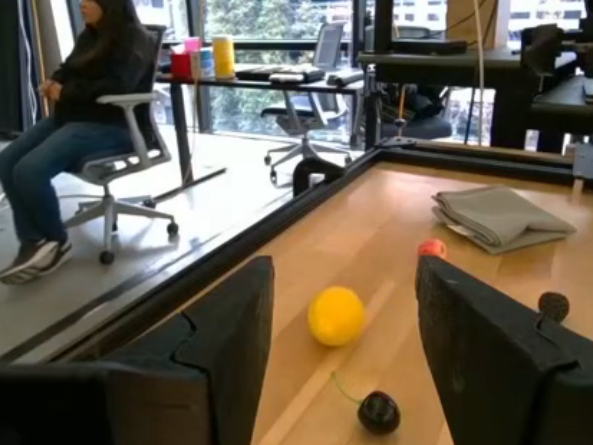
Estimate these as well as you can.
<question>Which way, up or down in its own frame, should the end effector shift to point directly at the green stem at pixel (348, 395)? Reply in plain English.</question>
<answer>To aim directly at the green stem at pixel (348, 395), the end effector must shift, in its own frame, down.</answer>
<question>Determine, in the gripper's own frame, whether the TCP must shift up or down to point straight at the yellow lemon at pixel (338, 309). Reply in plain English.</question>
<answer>In the end effector's frame, the vertical direction toward the yellow lemon at pixel (338, 309) is down.</answer>
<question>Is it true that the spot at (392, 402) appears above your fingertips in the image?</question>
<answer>No.</answer>
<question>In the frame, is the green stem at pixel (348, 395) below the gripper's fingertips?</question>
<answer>Yes.</answer>
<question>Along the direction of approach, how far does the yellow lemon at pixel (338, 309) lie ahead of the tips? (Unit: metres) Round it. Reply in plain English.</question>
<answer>Counting only the direction the gripper points, the yellow lemon at pixel (338, 309) is ahead of the jaw tips by 0.21 m.</answer>
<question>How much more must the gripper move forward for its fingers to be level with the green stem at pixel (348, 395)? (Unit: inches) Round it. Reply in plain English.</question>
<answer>The green stem at pixel (348, 395) lies ahead of the gripper tips, along the gripper axis, by 6 in.</answer>
